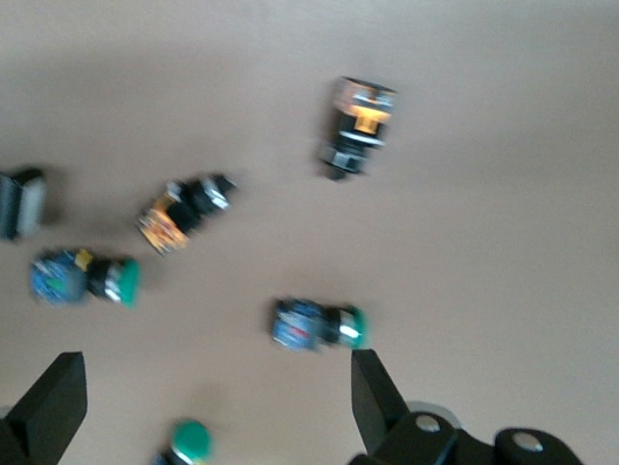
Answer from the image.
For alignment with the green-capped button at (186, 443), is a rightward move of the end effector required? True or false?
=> false
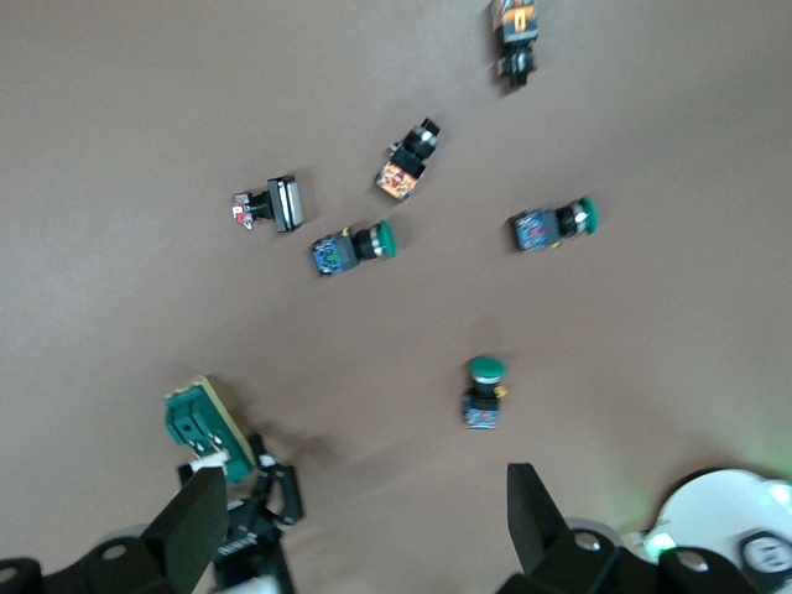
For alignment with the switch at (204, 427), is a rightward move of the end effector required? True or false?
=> false
